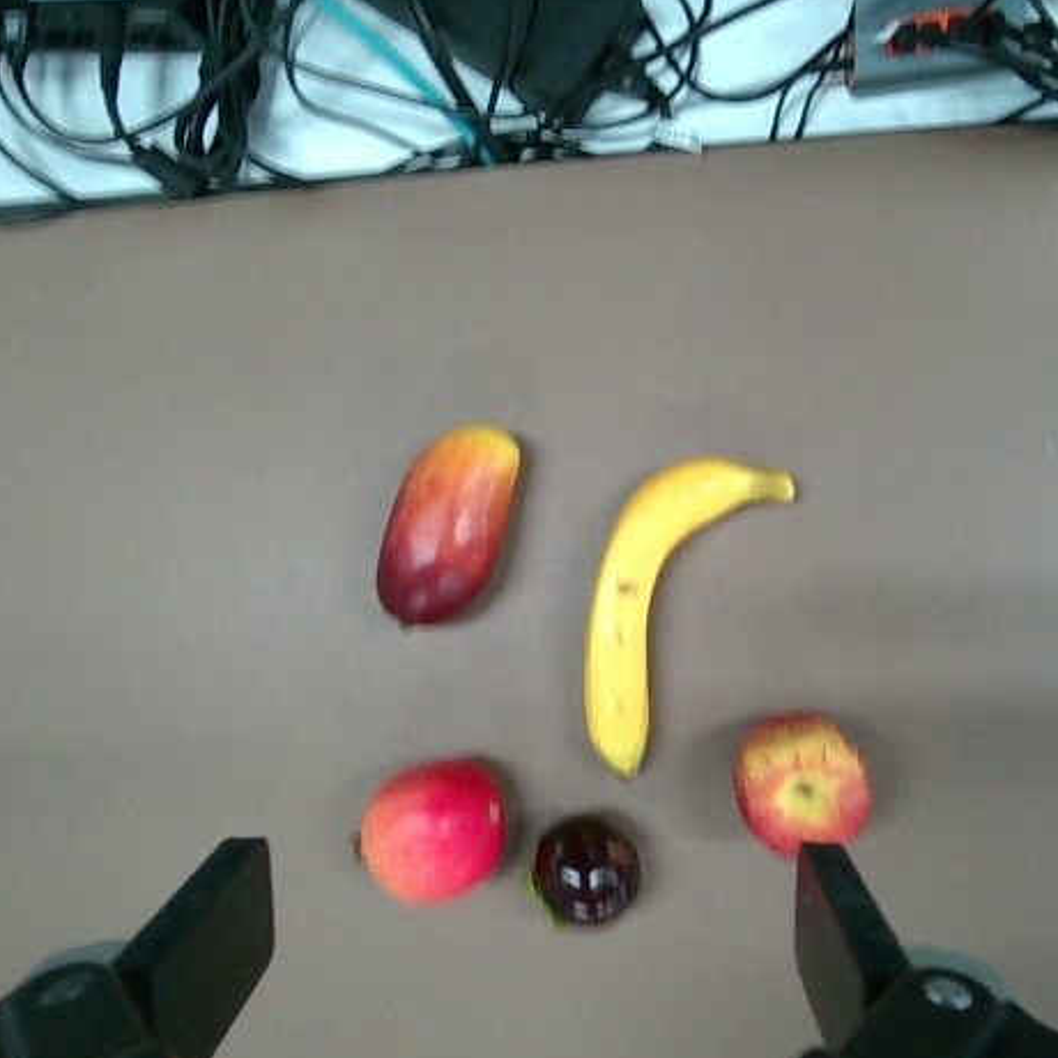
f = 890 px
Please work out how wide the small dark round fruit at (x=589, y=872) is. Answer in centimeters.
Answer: 5.8 cm
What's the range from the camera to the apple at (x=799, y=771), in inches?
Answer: 17.6 in
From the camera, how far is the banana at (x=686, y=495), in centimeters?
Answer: 49.2 cm
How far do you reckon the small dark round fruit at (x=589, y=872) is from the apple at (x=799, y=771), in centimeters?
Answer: 12.3 cm
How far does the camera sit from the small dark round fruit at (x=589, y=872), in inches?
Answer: 18.5 in
